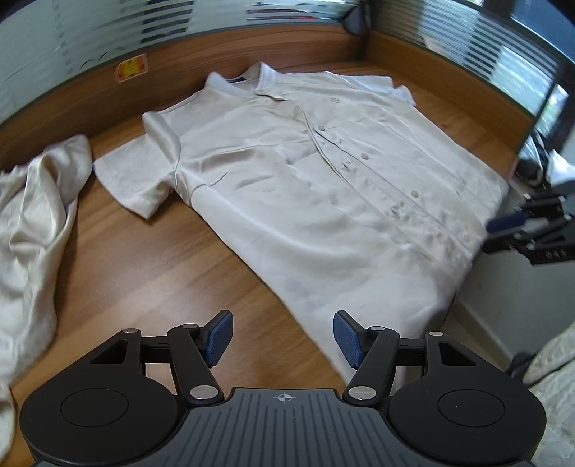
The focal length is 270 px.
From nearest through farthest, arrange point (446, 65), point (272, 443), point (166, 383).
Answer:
point (272, 443), point (166, 383), point (446, 65)

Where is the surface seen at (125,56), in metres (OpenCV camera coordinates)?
(-0.295, -0.342, 0.345)

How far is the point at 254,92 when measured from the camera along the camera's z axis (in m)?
0.48

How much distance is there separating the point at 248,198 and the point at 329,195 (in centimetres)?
9.9

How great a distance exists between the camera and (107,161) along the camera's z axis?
1.132ft

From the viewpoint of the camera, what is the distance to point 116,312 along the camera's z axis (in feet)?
0.72

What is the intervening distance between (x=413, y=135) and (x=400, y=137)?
0.123 feet

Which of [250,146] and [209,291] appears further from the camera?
[250,146]

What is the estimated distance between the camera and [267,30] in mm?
483

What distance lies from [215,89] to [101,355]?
524mm

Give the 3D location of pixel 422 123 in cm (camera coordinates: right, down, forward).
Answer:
(29.6, -23.9, 45.9)

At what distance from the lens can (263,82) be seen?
50.2 cm

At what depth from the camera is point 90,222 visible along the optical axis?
28.2 cm

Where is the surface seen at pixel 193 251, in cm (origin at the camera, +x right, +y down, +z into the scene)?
(-9.3, 1.5, 26.7)

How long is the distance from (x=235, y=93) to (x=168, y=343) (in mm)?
514

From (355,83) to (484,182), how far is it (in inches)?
14.82

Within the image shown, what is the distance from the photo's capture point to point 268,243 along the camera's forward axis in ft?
0.89

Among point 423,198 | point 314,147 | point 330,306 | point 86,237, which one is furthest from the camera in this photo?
point 314,147

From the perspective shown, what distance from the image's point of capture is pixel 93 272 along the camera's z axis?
9.55 inches

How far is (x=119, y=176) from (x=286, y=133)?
0.27m

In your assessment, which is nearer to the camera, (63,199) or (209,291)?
(209,291)

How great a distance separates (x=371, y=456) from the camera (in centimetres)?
3.5

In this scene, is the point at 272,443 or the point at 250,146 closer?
the point at 272,443
